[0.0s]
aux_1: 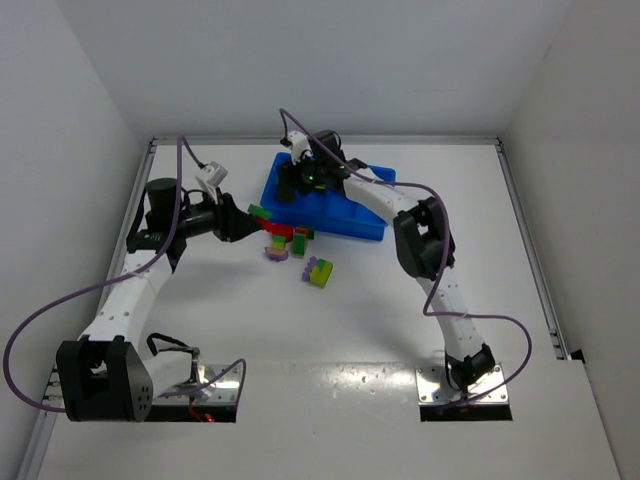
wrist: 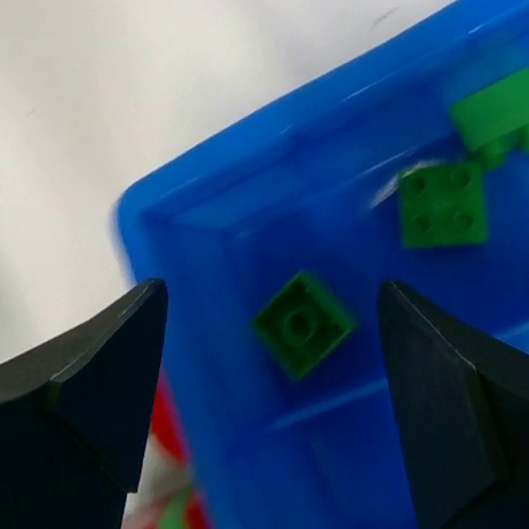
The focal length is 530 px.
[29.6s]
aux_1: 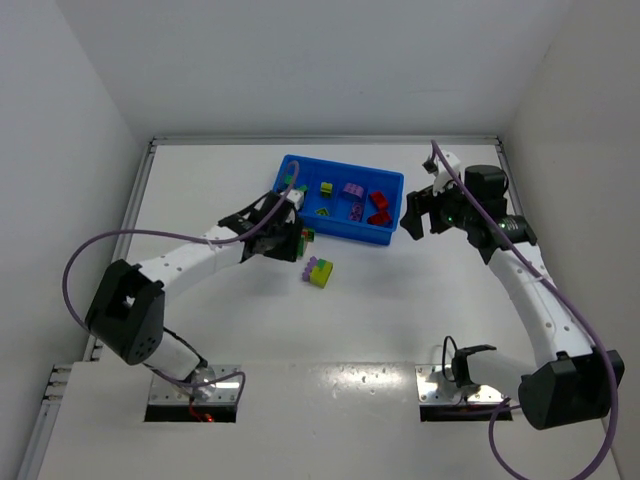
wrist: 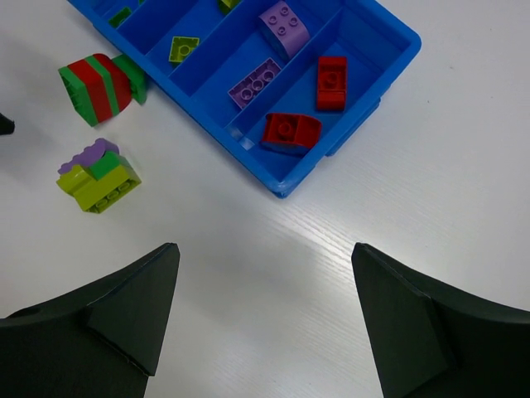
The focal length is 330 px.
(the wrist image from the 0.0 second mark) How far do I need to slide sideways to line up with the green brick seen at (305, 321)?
right 1.3 centimeters

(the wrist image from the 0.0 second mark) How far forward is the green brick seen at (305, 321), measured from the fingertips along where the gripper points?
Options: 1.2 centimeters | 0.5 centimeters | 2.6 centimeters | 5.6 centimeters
2.6 centimeters

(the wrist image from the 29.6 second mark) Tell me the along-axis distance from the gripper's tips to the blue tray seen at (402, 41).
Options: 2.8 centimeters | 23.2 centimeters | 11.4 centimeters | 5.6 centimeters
23.2 centimeters

